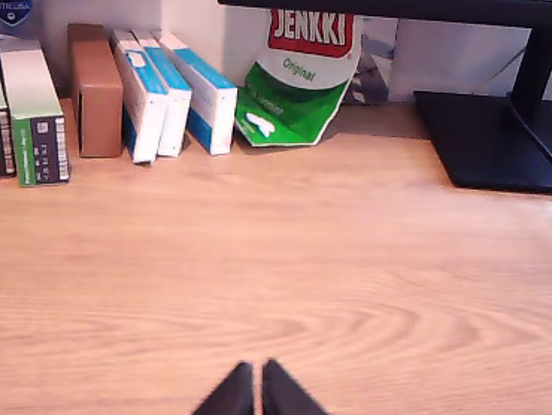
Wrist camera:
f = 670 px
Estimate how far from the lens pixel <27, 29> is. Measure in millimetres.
566 millimetres
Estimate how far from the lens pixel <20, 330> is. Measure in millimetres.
314 millimetres
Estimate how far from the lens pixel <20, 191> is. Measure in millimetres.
426 millimetres
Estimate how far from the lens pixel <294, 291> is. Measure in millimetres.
366 millimetres
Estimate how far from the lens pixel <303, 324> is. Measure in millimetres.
343 millimetres
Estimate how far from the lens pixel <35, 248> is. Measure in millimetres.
374 millimetres
